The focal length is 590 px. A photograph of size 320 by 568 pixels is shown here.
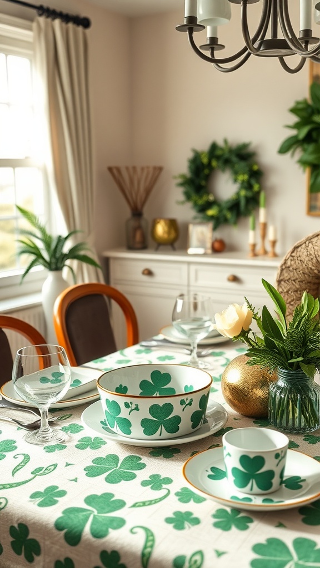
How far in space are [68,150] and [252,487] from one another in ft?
9.11

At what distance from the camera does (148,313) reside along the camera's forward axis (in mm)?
3736

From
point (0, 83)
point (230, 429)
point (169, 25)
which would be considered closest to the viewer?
point (230, 429)

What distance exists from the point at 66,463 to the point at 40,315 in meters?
2.29

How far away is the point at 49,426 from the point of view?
128 cm

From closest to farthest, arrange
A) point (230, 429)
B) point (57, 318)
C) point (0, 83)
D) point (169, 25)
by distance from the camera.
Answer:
point (230, 429) < point (57, 318) < point (0, 83) < point (169, 25)

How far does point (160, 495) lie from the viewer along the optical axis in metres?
0.97

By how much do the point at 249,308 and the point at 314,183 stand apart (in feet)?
7.61

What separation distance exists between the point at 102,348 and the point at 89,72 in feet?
6.50

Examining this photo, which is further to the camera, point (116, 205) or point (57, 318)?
point (116, 205)

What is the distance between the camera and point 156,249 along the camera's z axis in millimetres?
3840

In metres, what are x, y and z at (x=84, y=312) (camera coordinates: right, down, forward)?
(-0.28, 0.10, 2.17)

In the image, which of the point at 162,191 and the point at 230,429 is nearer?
the point at 230,429

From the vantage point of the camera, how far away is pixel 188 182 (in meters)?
3.81

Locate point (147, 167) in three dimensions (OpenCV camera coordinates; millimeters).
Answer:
(-83, -769, 3865)

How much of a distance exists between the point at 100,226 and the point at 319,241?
7.98 feet

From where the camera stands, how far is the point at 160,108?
3.98 m

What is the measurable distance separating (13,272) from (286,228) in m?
1.66

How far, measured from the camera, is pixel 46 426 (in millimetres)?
1232

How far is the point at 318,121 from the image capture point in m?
3.27

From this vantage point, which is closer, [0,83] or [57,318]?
[57,318]

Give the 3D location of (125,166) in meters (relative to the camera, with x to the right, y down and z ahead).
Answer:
(-0.24, -0.83, 4.13)

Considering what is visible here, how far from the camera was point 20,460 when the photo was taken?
44.1 inches
